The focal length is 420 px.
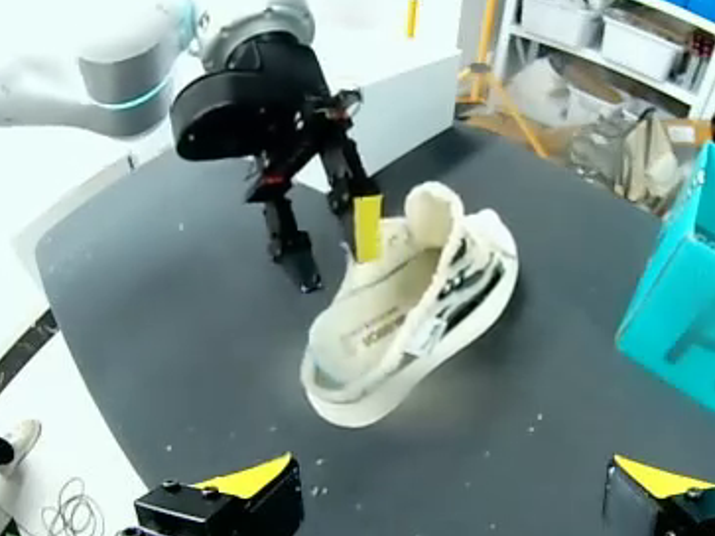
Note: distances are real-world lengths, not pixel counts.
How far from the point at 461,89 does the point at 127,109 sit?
2.23 m

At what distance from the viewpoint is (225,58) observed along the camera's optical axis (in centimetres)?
28.6

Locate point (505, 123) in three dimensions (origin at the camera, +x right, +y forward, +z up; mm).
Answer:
(811, 2204, 862)

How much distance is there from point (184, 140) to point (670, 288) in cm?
38.3

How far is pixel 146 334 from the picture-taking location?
40.4 cm

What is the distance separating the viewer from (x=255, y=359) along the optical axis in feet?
1.22

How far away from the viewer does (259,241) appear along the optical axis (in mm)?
489

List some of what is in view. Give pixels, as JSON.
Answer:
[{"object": "shoe", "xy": [414, 306]}]

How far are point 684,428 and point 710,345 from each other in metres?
0.09

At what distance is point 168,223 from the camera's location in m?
0.53

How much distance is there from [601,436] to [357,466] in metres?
0.21

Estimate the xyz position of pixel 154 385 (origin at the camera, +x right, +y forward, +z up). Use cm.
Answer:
(-20.2, 35.9, -10.4)

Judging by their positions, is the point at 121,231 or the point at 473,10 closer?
the point at 121,231

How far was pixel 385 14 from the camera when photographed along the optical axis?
1.92 m

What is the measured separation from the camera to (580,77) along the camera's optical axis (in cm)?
201.6

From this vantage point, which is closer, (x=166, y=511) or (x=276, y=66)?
(x=166, y=511)

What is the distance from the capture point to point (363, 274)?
345mm

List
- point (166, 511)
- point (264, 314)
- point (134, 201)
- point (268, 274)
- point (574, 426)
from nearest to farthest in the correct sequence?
point (166, 511), point (574, 426), point (264, 314), point (268, 274), point (134, 201)
